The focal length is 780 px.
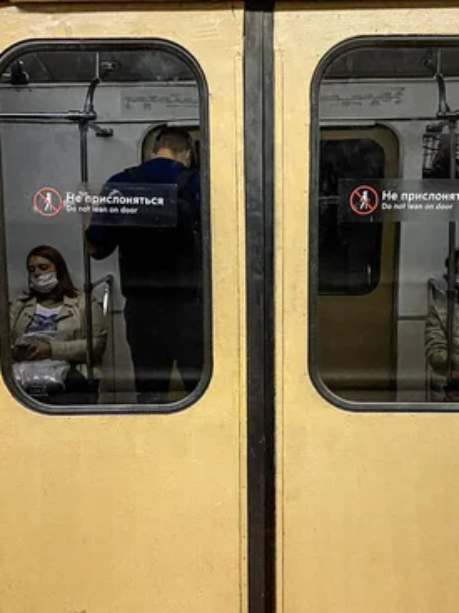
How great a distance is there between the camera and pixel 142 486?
96.8 inches

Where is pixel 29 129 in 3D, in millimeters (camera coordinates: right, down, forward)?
(-593, -524, 2373)

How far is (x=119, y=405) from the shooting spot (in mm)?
2450

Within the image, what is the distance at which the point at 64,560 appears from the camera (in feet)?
8.17

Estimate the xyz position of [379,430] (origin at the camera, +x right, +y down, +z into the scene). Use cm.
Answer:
(47, 38, 241)

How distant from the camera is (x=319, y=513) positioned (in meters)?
2.45

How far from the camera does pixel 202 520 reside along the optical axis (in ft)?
8.09

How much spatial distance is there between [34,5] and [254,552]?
1775 millimetres

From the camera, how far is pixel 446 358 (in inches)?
94.5

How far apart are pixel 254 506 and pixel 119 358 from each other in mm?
633

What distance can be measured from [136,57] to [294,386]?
3.57 feet

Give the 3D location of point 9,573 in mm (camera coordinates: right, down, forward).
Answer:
(-705, 856, 2506)

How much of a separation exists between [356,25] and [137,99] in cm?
67

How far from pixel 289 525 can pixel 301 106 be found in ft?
4.23

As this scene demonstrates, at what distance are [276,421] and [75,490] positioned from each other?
2.19ft

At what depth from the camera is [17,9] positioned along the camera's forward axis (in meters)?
2.33

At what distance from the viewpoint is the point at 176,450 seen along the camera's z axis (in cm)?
244

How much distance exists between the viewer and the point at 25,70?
2366mm
